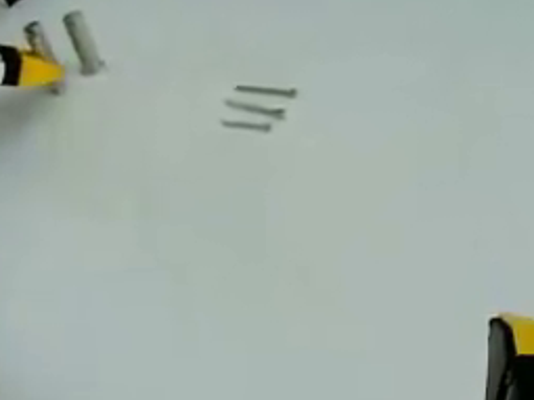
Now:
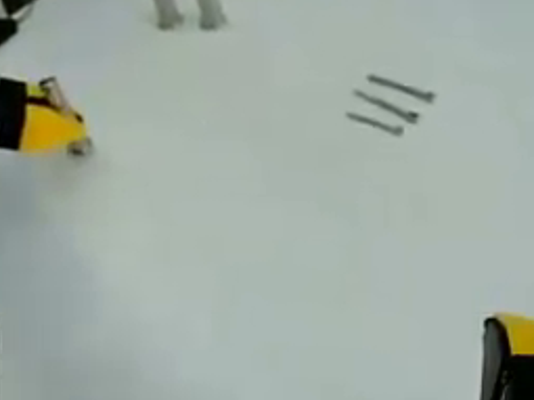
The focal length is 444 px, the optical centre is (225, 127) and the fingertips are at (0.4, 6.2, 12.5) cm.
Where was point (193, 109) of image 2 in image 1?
[84, 149]
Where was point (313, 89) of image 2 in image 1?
[188, 110]
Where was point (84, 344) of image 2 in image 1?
[28, 383]
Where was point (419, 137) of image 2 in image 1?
[286, 132]
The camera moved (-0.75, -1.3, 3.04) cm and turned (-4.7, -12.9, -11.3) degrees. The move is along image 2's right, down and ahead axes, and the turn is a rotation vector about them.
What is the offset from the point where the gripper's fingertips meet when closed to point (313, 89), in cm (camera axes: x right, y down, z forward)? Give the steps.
In image 1: (188, 110)
Lens distortion: too large to triangulate
Estimated depth ≈ 31.5 cm
Right of the camera = (x − centre x) × depth / focal length = (313 − 225) × 31.5 / 444 = 6.2 cm
Down from the camera = (y − centre y) × depth / focal length = (89 − 127) × 31.5 / 444 = -2.7 cm
From the fingertips = (right, down, depth) − fingertips = (6.2, -2.7, 31.5) − (0.4, 6.2, 12.5) = (5.8, -8.9, 19.0) cm
Between the fingers? no
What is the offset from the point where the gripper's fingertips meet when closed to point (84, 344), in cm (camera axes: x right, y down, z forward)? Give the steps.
In image 1: (28, 383)
Lens distortion: too large to triangulate
Estimated depth ≈ 19.8 cm
Right of the camera ≈ -7.1 cm
Down from the camera ≈ 11.0 cm
From the fingertips = (right, down, depth) − fingertips = (-7.1, 11.0, 19.8) − (0.4, 6.2, 12.5) = (-7.5, 4.8, 7.3) cm
Between the fingers? no
